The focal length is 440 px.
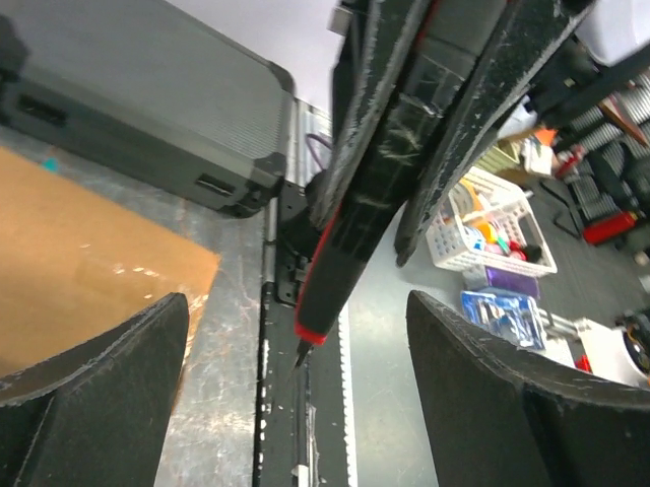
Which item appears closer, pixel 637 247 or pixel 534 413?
pixel 534 413

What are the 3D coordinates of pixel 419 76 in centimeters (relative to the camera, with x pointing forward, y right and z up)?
(12.0, 2.5, 4.5)

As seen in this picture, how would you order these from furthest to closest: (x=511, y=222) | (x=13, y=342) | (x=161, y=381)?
(x=511, y=222) > (x=13, y=342) > (x=161, y=381)

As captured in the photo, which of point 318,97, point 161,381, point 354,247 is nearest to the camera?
point 161,381

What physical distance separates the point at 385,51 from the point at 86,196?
21.7 cm

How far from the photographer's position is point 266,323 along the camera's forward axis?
529mm

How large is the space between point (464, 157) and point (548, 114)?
1.276 feet

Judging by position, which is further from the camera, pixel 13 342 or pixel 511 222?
pixel 511 222

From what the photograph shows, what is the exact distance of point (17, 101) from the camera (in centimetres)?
40.9

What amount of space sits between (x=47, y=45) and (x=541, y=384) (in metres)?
0.493

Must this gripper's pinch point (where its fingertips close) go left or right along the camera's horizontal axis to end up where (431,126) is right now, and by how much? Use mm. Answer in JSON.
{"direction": "right", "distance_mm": 39}

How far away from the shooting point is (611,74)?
42.0 cm

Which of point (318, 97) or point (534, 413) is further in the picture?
point (318, 97)

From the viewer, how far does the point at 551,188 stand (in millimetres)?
3921

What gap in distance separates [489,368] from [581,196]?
4.455 m

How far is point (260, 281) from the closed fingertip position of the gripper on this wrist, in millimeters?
413

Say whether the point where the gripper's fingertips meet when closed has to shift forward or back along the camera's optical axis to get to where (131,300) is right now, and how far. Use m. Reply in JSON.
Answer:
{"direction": "forward", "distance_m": 0.099}

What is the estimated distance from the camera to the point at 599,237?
378.8 centimetres

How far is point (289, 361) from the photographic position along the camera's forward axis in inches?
20.62

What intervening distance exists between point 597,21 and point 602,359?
0.794m

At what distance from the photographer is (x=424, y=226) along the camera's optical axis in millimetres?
131

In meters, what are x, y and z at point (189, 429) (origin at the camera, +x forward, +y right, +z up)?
(0.419, -0.133, -0.182)

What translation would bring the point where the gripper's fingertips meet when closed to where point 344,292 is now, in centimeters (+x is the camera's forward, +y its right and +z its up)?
(0.3, 1.7, 0.2)

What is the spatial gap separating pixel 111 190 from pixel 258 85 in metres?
0.228

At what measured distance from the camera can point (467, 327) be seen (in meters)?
0.110

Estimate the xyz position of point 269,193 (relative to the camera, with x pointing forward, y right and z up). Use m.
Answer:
(0.523, -0.067, 0.060)

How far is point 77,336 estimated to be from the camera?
0.728 ft
